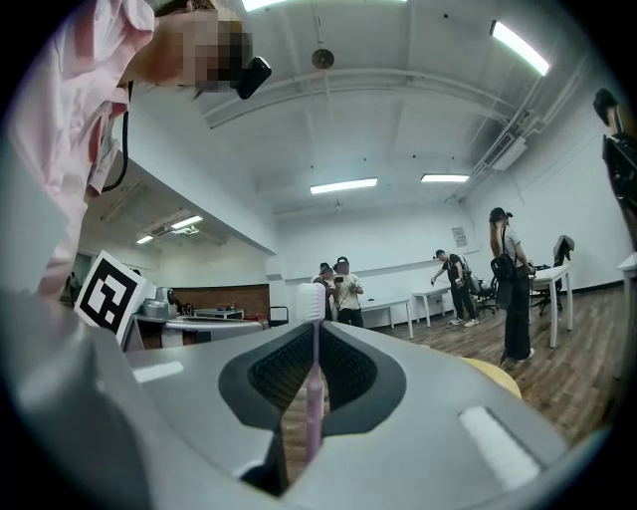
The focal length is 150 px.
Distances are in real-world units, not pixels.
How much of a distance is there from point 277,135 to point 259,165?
724 millimetres

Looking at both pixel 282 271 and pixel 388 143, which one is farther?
pixel 282 271

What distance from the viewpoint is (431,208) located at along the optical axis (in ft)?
11.51

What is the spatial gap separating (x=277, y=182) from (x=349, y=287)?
250.0 centimetres

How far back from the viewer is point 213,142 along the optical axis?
5.280ft

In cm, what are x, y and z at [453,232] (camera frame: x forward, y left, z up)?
(325.8, -364.2, 53.8)

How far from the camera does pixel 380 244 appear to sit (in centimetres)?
356.7

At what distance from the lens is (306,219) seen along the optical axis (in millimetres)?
3964

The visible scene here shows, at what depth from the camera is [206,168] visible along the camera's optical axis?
5.080 feet

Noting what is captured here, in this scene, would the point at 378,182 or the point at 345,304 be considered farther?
the point at 378,182

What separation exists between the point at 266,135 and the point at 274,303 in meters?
3.49

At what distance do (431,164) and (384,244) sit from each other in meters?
2.15

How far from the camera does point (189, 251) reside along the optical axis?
14.702ft

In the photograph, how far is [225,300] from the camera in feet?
12.98

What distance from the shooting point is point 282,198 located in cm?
340.7

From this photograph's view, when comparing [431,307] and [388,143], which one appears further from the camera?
[431,307]

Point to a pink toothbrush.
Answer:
[312, 393]

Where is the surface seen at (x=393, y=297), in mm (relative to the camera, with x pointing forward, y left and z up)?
(3293, -1781, -1072)
